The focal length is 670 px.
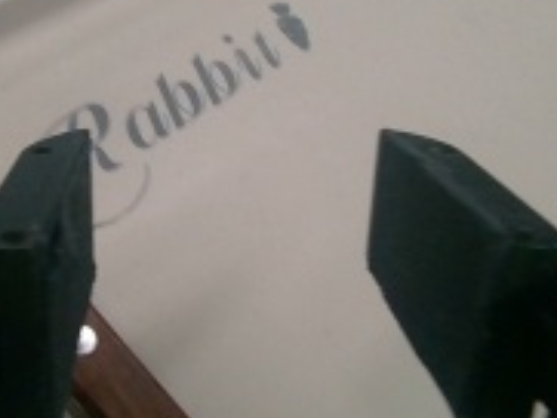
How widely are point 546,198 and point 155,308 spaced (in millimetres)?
112

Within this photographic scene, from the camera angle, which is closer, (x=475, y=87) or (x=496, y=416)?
(x=496, y=416)

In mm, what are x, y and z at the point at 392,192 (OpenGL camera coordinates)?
(16, 3, -103)

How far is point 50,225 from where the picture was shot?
75 mm

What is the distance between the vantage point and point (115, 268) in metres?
0.15

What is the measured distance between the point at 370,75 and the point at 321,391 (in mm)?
97

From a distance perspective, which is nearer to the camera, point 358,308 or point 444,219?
point 444,219

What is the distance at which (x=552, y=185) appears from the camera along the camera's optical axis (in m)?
0.20

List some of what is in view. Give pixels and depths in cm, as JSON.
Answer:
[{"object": "handle", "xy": [130, 398], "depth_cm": 12.3}]

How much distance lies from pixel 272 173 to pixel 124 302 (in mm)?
52

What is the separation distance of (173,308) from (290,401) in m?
0.03

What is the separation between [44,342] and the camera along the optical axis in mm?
72

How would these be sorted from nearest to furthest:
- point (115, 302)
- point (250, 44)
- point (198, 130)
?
point (115, 302) < point (198, 130) < point (250, 44)

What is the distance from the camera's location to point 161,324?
14.5cm

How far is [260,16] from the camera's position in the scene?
0.665 ft

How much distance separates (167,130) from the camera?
17.2 centimetres

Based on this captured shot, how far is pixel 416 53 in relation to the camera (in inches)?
8.35

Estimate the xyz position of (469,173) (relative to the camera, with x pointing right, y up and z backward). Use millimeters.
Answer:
(24, 5, -93)
